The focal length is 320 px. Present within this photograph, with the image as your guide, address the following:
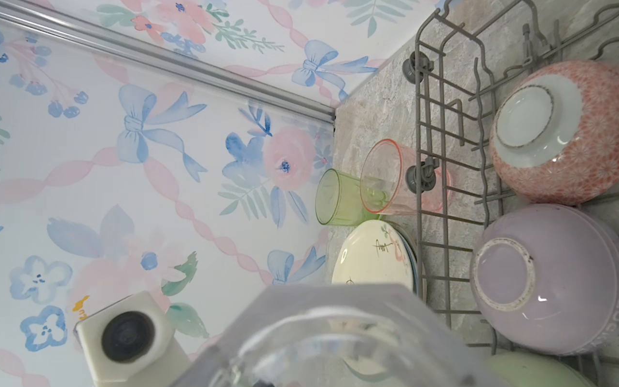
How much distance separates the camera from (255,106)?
2.496 feet

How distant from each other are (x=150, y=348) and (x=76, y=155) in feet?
1.843

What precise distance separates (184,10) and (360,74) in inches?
12.69

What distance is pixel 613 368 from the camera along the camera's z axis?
0.212 m

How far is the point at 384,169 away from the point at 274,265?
15.72 inches

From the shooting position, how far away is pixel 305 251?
73.8 cm

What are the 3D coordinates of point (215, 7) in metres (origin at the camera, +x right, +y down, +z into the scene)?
(-0.149, -0.278, 0.564)

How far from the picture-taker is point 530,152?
24.3 centimetres

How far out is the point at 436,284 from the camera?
38.4 centimetres

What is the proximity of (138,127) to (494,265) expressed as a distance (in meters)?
0.644

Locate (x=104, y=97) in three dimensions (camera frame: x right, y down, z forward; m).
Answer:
(-0.371, -0.161, 0.642)

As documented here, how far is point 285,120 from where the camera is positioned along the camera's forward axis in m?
0.785

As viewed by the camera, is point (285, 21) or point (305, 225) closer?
point (285, 21)

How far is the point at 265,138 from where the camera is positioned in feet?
2.479

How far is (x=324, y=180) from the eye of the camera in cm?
52.9

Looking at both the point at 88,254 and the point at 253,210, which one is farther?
the point at 253,210

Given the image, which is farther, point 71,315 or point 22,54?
point 22,54

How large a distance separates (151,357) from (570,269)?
0.834 ft

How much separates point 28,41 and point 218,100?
31.2 cm

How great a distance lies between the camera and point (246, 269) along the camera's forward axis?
0.677 meters

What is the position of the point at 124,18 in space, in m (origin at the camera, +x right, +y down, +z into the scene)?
(-0.315, -0.279, 0.612)
